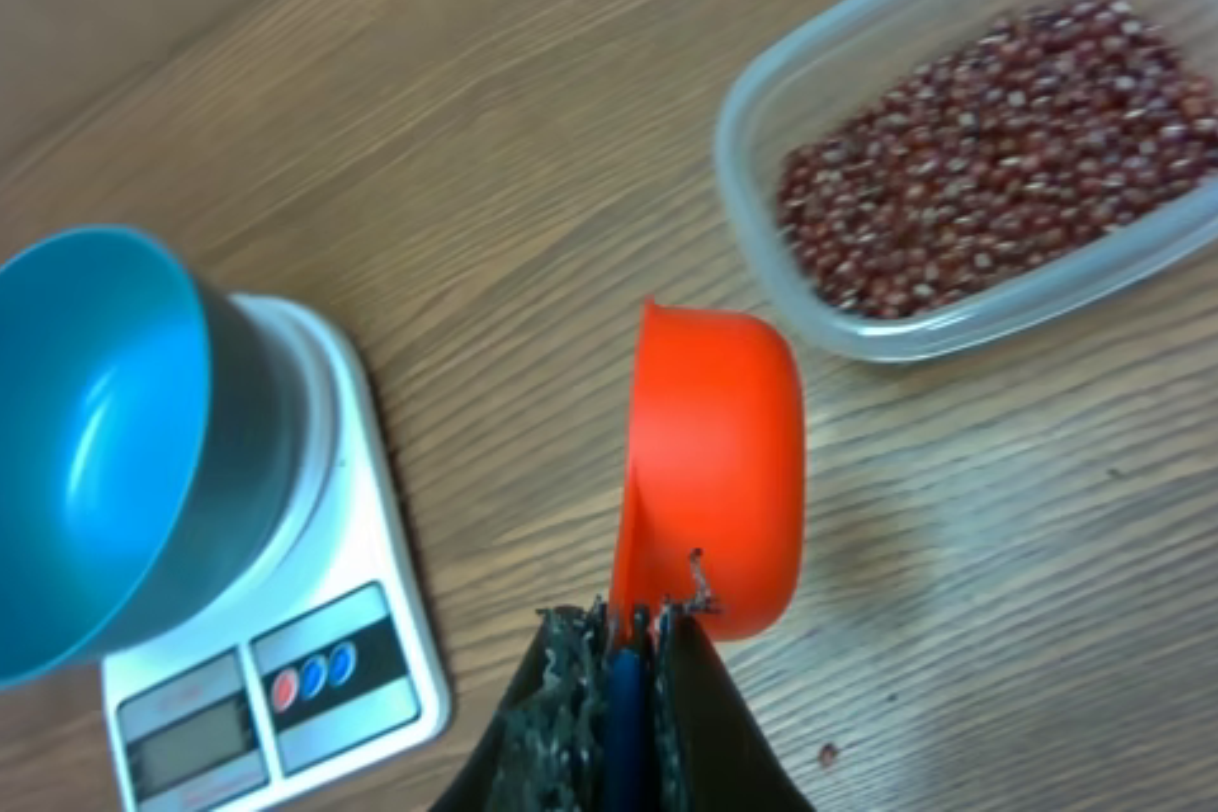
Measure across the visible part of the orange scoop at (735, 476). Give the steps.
Actual span: about 2.8 cm
Edges: (629, 465), (803, 484)
Apparent span = sqrt((803 - 629)^2 + (484 - 465)^2) = 175 px
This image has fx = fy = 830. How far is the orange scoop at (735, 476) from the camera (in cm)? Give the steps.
Distance = focal length * actual span / apparent span = 830 * 2.8 / 175 = 13.3 cm
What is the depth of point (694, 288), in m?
0.337
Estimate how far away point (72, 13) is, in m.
0.473
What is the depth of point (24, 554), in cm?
34.1
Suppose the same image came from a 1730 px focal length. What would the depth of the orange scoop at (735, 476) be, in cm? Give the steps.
Distance = focal length * actual span / apparent span = 1730 * 2.8 / 175 = 27.7 cm
